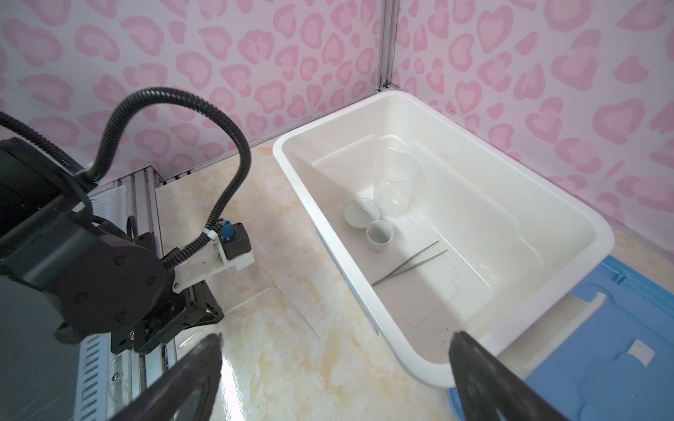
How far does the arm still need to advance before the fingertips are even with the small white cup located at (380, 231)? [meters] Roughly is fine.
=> Around 0.29 meters forward.
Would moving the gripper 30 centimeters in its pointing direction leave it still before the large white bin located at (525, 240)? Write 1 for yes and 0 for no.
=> 0
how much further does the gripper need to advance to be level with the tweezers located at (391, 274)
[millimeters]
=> The tweezers located at (391, 274) is 237 millimeters ahead.
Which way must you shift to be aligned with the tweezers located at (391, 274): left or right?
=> It's right for the tweezers located at (391, 274).
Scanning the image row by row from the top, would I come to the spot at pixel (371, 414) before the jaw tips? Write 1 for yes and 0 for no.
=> 0.
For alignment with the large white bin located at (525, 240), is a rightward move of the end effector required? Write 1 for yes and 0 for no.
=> 1
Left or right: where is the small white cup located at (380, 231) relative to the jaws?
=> I'd say right.
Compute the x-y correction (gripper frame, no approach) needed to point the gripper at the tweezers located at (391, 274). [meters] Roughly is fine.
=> The sideways and vertical offset from the gripper's axis to the tweezers located at (391, 274) is 0.10 meters right and 0.17 meters down.
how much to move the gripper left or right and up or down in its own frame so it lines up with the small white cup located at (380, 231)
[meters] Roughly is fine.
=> Move the gripper 0.08 meters right and 0.13 meters down.
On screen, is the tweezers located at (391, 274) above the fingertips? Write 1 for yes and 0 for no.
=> 1.
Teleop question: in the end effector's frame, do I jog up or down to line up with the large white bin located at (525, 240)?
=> To aim directly at the large white bin located at (525, 240), the end effector must shift, in its own frame, down.
